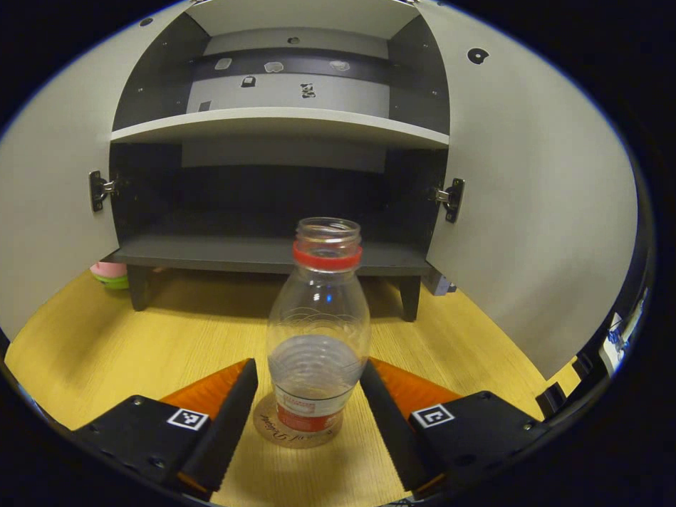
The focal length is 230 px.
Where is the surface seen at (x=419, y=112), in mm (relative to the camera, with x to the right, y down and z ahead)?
(160, -288, 319)

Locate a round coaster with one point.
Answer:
(274, 432)

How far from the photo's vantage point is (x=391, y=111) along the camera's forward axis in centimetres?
43.0

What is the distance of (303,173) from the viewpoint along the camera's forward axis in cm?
42.8

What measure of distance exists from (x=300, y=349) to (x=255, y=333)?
21.8cm

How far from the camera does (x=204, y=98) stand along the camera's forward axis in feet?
1.123

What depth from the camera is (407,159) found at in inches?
13.88

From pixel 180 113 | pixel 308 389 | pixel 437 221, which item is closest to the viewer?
pixel 308 389

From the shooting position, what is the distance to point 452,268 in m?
0.241

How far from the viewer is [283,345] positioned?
103 mm

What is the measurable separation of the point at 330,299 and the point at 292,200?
0.385 metres

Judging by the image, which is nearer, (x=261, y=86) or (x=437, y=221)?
(x=437, y=221)

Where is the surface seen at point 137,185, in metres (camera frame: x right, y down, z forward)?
(-0.301, -0.122, 0.231)

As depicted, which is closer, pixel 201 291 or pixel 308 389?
pixel 308 389

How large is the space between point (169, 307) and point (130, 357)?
0.409 feet

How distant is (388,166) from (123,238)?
1.630ft

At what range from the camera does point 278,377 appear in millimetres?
105

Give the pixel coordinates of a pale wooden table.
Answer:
[89, 345]

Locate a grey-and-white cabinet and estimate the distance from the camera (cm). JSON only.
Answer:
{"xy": [281, 124], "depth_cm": 22.7}

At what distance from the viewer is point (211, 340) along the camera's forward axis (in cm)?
25.1
